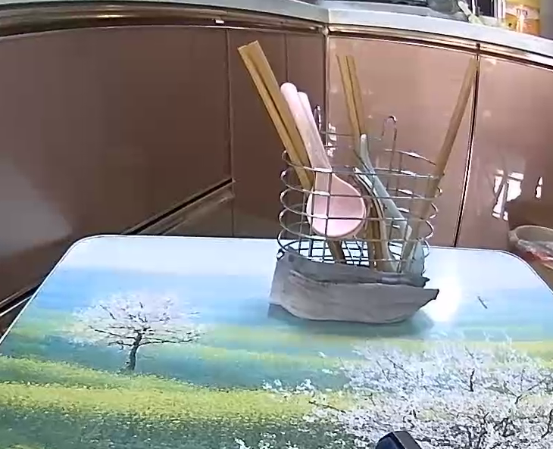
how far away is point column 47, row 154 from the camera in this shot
It's 49.9 cm away.
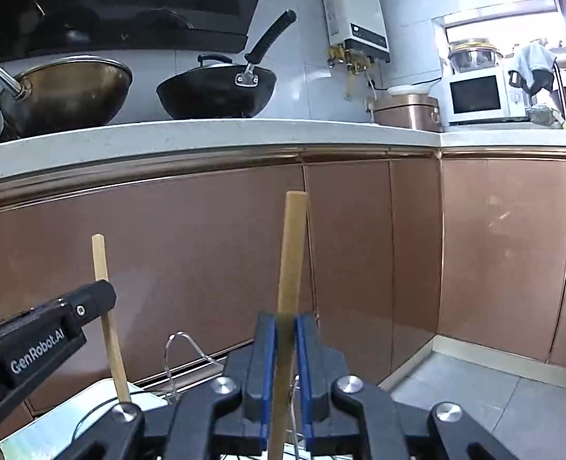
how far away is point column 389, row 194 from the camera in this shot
It's 77.9 cm away.
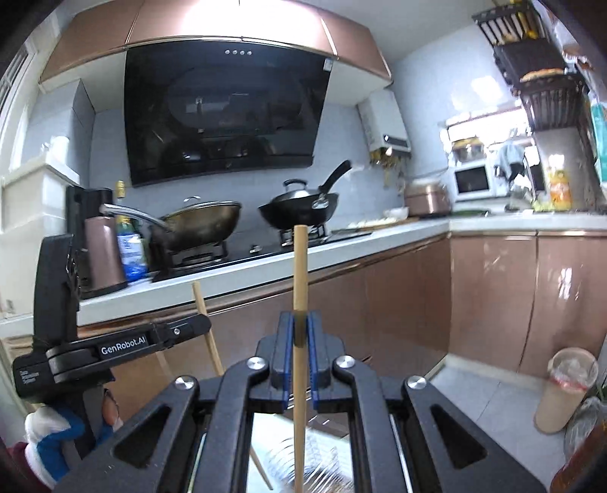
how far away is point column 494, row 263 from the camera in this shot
It's 74.3 cm away.
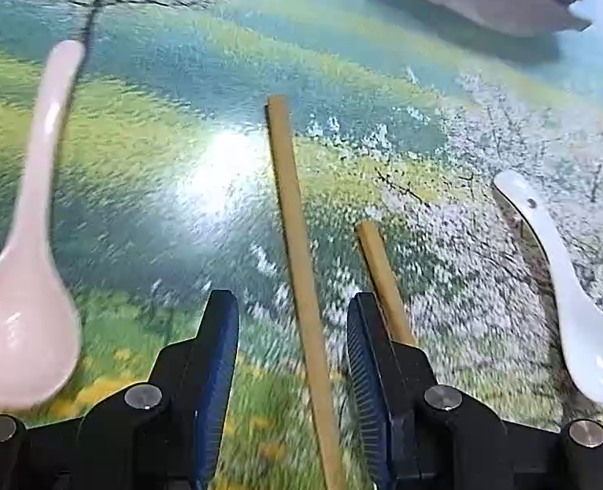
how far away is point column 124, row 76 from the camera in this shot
It's 18.8 cm away.
